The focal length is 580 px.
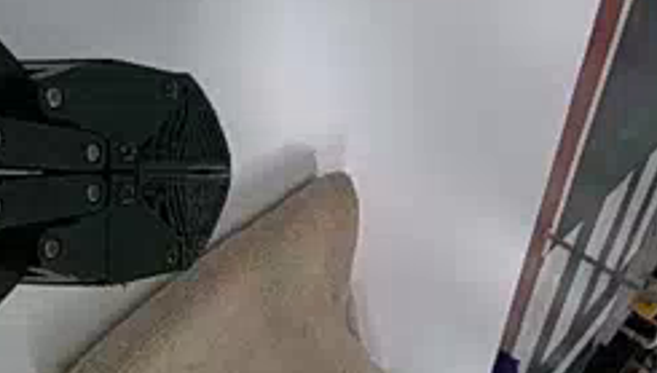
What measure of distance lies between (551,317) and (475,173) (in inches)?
187.31

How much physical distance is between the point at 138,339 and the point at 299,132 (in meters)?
0.121

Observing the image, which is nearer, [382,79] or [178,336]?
[178,336]

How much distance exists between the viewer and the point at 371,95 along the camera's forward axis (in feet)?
1.078

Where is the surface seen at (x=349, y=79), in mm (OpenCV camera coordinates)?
(12, -57, 309)

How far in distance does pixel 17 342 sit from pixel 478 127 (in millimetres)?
320

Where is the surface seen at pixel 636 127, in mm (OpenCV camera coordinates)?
(2206, -423, 3862)

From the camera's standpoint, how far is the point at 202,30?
0.237m

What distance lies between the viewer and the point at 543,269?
383.6 cm

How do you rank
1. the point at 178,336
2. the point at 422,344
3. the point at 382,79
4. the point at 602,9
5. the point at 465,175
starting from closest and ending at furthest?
the point at 178,336 < the point at 382,79 < the point at 465,175 < the point at 422,344 < the point at 602,9

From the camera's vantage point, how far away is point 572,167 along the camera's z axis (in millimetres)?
3188

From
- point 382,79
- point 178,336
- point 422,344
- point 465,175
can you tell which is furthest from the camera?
point 422,344

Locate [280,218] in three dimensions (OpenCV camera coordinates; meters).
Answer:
(-0.024, 0.017, 0.310)

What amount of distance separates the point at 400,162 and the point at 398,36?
0.094 meters

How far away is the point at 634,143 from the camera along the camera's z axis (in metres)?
3.985

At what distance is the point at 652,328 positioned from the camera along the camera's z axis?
7.705 m

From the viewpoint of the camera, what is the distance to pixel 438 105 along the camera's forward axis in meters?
0.383

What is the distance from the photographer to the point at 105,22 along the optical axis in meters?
0.211

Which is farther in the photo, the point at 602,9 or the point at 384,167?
the point at 602,9

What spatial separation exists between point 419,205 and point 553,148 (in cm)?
23.1

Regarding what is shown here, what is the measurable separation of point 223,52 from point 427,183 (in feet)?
0.711

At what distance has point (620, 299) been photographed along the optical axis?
7.040 metres
